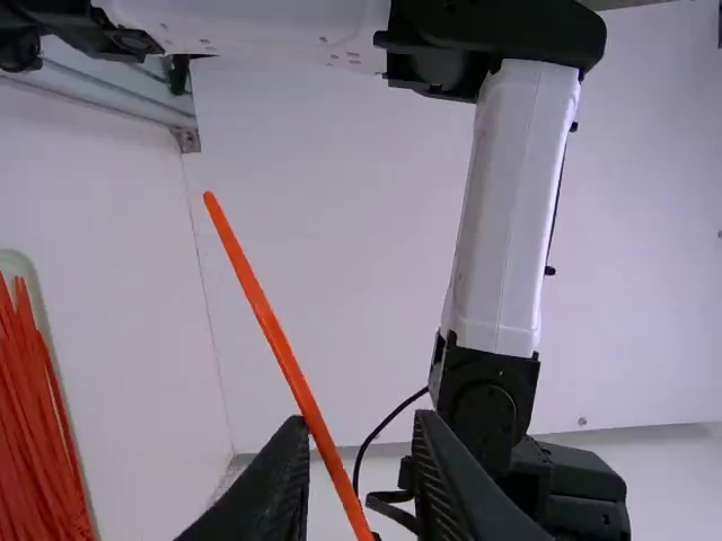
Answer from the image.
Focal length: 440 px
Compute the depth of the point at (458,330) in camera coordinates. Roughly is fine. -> 0.27 meters
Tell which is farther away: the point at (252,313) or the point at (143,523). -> the point at (252,313)
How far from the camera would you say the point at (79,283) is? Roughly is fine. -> 0.51 meters
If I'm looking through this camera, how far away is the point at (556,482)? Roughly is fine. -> 0.28 meters
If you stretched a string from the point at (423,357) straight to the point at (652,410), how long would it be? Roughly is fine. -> 0.46 meters
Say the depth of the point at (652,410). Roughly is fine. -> 0.86 meters
